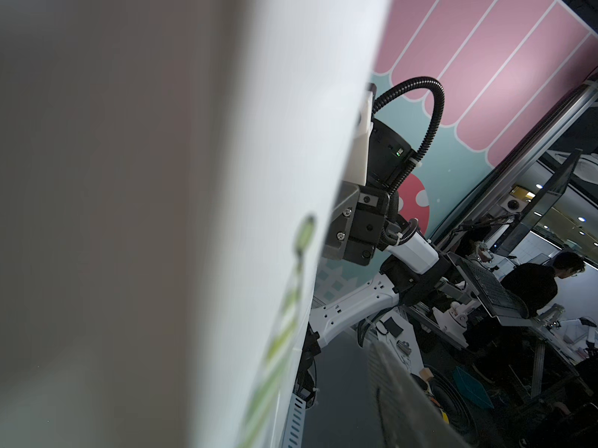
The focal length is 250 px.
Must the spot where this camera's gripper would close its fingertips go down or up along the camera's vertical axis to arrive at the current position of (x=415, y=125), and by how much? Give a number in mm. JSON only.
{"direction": "up", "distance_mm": 281}

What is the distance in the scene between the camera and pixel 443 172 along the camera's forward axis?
2.154ft

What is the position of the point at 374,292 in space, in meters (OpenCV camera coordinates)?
(0.160, 0.136, 0.535)

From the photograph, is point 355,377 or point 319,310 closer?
point 319,310

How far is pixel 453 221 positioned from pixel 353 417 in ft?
1.72

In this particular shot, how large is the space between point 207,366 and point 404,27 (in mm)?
713

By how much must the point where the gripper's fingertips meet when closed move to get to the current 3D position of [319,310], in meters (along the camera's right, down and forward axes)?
(0.044, 0.123, 0.443)

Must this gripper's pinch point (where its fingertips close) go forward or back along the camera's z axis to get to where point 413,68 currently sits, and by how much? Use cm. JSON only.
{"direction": "forward", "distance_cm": 49.1}

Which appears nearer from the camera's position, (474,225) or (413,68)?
(413,68)

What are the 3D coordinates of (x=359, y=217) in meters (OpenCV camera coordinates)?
(0.059, -0.006, 0.247)

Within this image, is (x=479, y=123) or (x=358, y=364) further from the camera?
(x=479, y=123)

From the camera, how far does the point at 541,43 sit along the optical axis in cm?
53.9

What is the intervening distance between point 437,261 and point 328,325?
246mm

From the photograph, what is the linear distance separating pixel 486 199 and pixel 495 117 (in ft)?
0.61

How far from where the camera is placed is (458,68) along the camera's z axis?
1.889 ft

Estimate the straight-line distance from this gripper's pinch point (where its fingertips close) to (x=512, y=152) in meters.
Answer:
0.77

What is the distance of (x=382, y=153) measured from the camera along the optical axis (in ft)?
0.97

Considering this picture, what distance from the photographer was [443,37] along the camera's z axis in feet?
1.83

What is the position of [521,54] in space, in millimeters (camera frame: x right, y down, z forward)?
(496, -355, 551)

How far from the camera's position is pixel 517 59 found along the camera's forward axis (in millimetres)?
554

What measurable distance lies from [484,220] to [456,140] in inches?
8.26

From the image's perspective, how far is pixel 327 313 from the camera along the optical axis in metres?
0.53

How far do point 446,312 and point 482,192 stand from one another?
800 millimetres

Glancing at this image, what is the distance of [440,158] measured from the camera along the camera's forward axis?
0.65 metres

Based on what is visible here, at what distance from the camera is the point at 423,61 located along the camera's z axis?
1.903 ft
